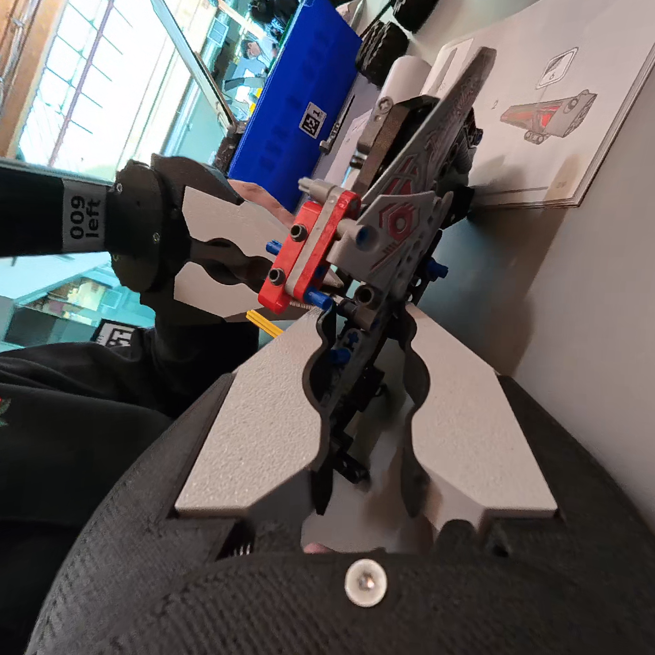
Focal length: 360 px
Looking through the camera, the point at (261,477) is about 69 mm away.
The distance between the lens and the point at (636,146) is 112 mm.
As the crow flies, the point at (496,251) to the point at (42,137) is 6534 mm.
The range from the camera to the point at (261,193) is 234 mm.
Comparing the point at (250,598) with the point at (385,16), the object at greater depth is the point at (385,16).
